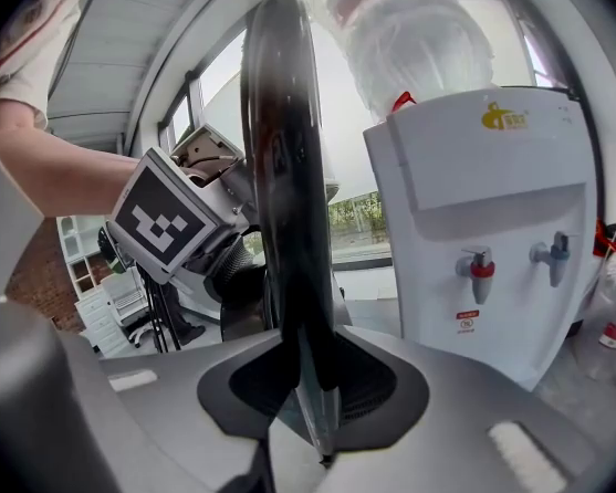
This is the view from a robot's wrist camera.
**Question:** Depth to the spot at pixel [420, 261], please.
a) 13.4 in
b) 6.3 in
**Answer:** b

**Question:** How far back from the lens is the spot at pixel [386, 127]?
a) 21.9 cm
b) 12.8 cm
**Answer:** b

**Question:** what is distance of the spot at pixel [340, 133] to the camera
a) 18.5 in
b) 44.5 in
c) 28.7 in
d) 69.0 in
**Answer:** c

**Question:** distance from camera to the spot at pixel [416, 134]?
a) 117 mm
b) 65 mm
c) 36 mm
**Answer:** a

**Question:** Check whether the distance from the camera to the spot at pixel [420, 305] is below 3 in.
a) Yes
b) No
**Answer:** b

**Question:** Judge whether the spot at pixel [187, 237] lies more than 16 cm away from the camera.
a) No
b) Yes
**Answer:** a

